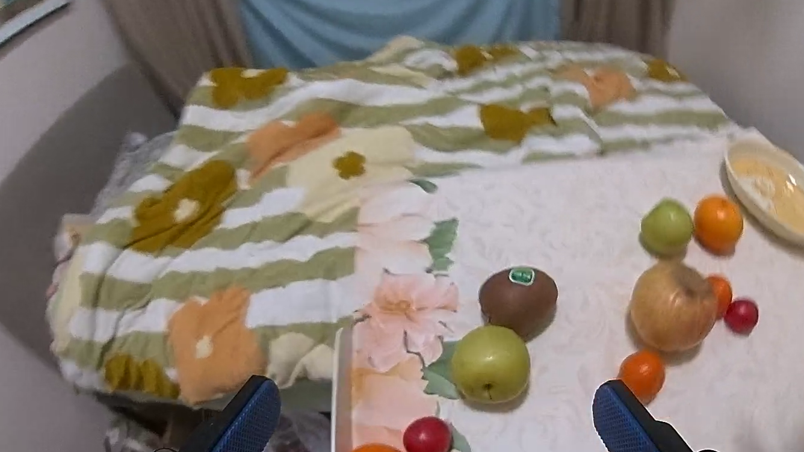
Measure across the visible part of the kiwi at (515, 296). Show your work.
True span ≈ 6.0 cm
Opposite edges: (484, 283), (553, 314)
Span in the image = √((553 − 484)² + (314 − 283)²) = 76 px
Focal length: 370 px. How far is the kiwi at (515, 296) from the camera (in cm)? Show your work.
Distance = focal length × true span / span in the image = 370 × 6.0 / 76 = 29.2 cm
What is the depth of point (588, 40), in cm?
123.1
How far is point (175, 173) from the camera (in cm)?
77.8
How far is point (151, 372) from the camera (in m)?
0.56
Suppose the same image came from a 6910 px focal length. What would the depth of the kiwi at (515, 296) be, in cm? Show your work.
Distance = focal length × true span / span in the image = 6910 × 6.0 / 76 = 545.5 cm
